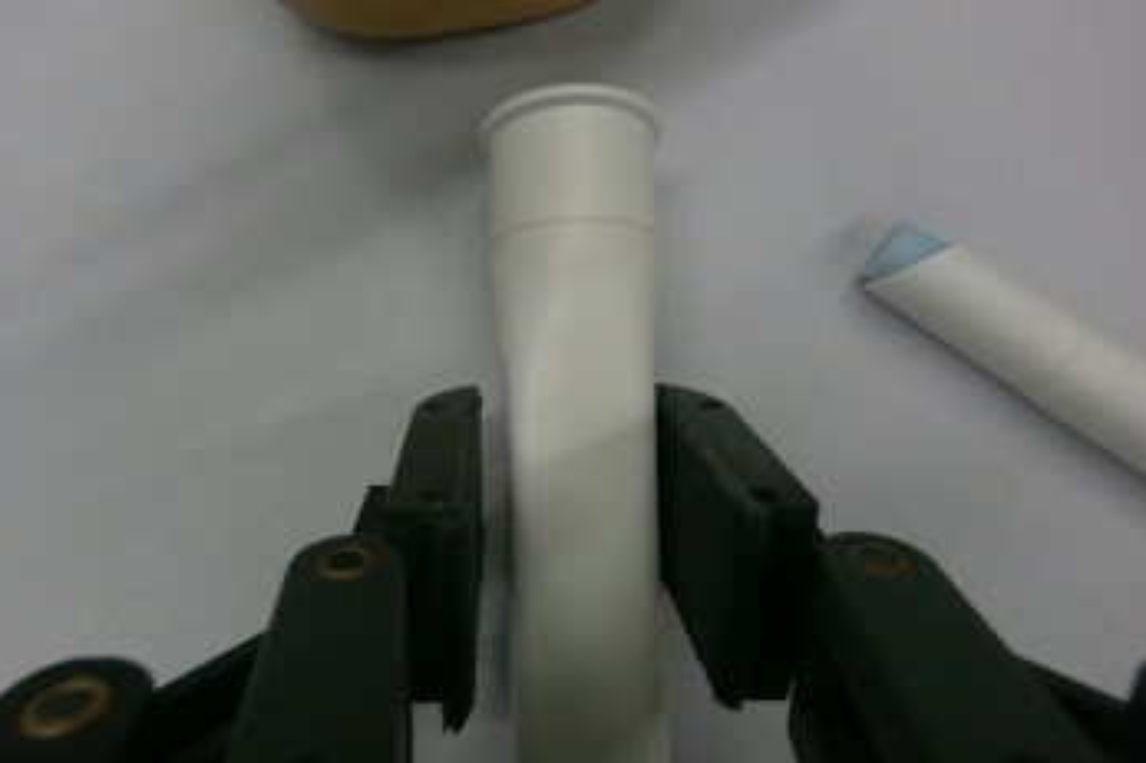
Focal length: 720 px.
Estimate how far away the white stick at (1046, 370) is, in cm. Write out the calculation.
Real size ≈ 1.3 cm
Opposite edges: (1027, 401), (1079, 320)
Size in pixels = √((1079 − 1027)² + (401 − 320)²) = 96 px
Depth = focal length × real size ÷ size in pixels = 720 × 1.3 ÷ 96 = 9.8 cm
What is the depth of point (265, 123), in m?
0.128
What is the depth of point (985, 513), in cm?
11.1
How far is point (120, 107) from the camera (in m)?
0.129
